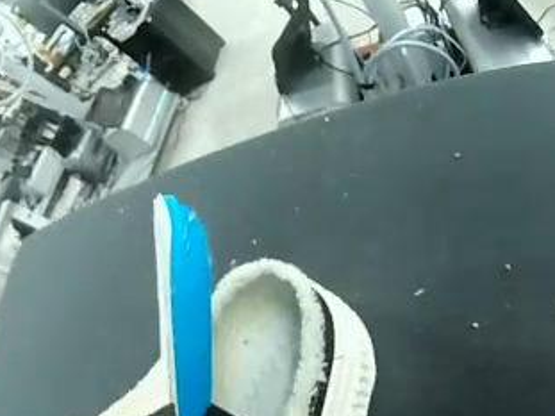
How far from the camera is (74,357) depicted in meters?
0.289

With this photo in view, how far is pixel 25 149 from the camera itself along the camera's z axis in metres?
3.088

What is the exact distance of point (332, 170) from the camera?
234mm

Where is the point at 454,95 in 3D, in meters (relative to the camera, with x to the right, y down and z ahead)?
(0.112, -0.072, 0.210)

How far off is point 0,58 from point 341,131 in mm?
1987

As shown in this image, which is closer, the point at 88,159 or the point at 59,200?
the point at 88,159

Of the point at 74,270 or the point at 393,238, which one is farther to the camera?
the point at 74,270

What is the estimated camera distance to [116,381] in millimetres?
242

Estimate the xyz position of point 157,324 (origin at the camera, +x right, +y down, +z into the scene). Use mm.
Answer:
(-84, 82, 250)

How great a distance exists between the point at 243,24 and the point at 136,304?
243.9cm

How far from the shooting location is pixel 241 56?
6.841 feet

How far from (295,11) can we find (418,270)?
989mm

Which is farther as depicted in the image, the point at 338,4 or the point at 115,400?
the point at 338,4

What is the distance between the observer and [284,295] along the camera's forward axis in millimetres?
153

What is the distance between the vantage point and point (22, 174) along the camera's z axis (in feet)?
8.920

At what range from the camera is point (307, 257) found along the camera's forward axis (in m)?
0.211

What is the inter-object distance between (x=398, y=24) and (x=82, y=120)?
1.891 m

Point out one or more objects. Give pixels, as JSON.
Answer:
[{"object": "blue insole", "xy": [182, 304]}]
